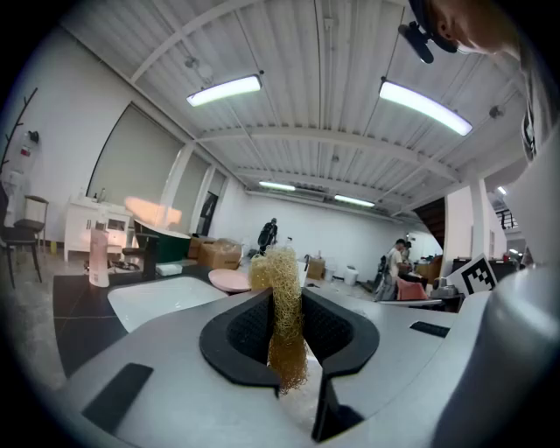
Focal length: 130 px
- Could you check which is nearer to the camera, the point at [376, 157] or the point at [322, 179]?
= point at [376, 157]
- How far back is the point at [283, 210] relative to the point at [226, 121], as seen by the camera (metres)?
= 3.15
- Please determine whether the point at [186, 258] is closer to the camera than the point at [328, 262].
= yes
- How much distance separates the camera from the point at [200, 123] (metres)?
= 2.22
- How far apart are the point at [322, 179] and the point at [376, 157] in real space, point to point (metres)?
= 1.63
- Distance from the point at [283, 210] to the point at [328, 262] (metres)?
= 2.63
